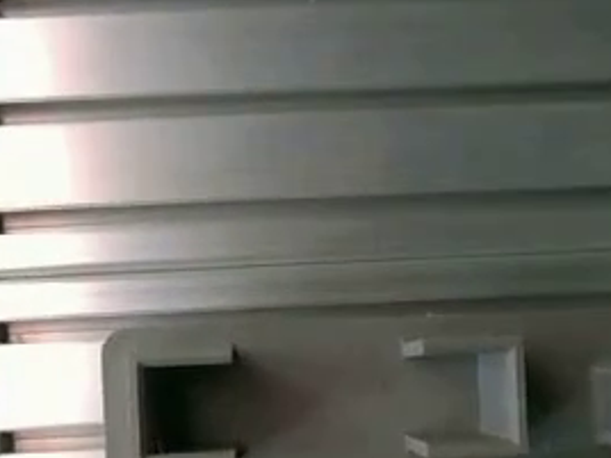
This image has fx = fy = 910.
1. Give me the range from the camera to pixel <331, 434>. Tell me briefly.
Its depth is about 31.8 centimetres.
2. What's the depth of pixel <279, 418> in this frame? Tell me briefly.
Estimated at 31.8 centimetres.
3. please estimate depth for pixel <425, 201>
Tell me briefly.
Around 34.1 centimetres.
4. What's the distance from my viewpoint to pixel <220, 117>? Tell me briefly.
It's 34.0 centimetres away.
